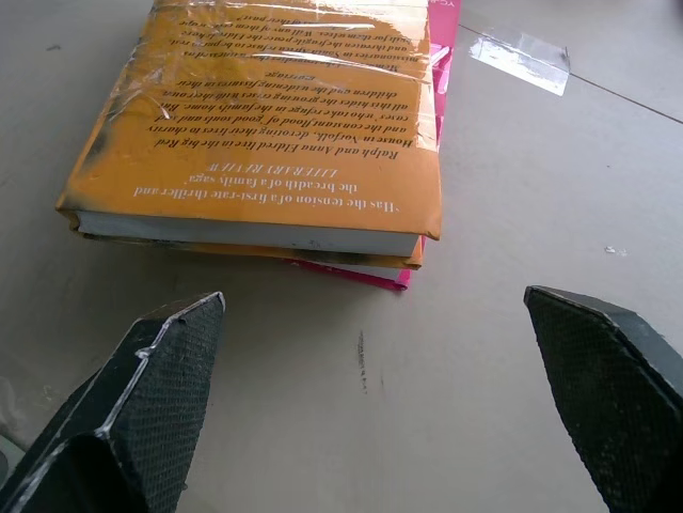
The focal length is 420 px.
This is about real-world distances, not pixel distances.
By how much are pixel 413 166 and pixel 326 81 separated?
0.169ft

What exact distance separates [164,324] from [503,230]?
170 mm

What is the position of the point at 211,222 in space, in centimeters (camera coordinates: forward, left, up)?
(13.8, 4.1, 1.1)

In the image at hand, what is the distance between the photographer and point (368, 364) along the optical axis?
0.528 ft

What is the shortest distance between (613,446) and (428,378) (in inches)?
3.64

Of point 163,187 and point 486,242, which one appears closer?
point 163,187

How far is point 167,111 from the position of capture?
156 mm

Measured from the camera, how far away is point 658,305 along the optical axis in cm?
18.8

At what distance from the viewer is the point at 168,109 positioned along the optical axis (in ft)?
0.512

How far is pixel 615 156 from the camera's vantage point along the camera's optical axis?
239mm

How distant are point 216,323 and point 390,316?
9.0 centimetres

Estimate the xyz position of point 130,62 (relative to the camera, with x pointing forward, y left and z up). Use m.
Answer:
(0.169, 0.083, 0.079)

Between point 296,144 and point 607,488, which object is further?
point 296,144

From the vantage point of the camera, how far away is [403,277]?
17.9cm

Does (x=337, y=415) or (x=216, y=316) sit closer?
(x=216, y=316)

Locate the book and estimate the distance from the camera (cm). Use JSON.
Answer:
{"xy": [280, 117], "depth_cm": 15.6}

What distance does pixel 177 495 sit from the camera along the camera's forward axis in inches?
2.90

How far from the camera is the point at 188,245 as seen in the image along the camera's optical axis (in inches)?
5.90
